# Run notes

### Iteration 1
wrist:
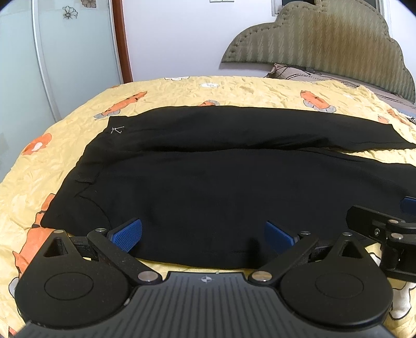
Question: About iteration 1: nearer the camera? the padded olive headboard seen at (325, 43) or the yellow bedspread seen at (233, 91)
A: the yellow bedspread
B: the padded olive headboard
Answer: A


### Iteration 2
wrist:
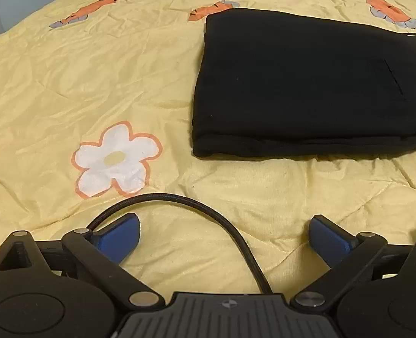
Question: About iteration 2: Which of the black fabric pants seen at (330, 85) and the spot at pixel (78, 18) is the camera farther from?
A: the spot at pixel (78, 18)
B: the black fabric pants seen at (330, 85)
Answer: A

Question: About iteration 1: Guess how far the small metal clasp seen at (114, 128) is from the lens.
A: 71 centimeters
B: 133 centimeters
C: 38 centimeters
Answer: C

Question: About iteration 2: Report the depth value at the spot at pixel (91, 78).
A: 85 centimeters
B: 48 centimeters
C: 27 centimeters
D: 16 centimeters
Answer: C

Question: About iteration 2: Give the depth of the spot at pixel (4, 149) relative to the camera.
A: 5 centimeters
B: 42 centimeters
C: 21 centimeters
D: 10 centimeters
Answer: C

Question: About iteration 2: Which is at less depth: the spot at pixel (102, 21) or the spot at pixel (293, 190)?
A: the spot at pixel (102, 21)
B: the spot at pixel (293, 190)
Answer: B

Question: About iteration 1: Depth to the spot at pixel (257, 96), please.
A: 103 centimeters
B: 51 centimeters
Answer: B

